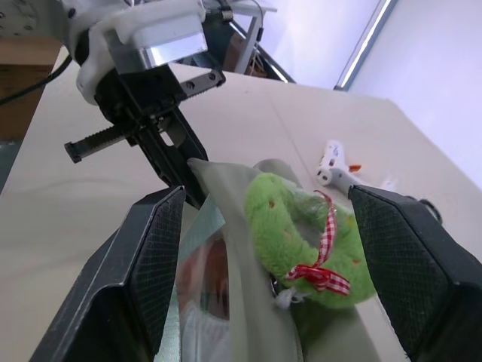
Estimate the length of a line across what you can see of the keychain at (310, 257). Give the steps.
Real size ≈ 6.3 cm
Edges: (290, 181), (324, 306)
Size in pixels = sqrt((324 - 290)^2 + (306 - 181)^2) = 130 px
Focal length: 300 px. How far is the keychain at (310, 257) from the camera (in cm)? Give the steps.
Depth = focal length * real size / size in pixels = 300 * 6.3 / 130 = 14.5 cm
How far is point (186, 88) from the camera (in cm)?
20.1
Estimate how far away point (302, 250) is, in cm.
13.4
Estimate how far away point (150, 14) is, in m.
0.128
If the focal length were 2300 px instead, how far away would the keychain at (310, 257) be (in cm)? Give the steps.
Depth = focal length * real size / size in pixels = 2300 * 6.3 / 130 = 111.5 cm
